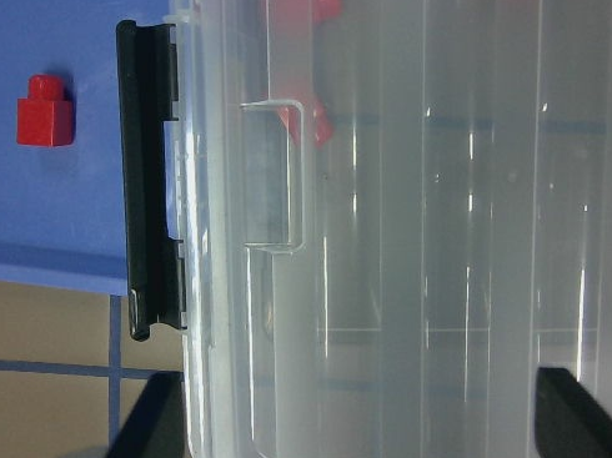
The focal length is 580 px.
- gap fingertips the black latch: 19.7cm
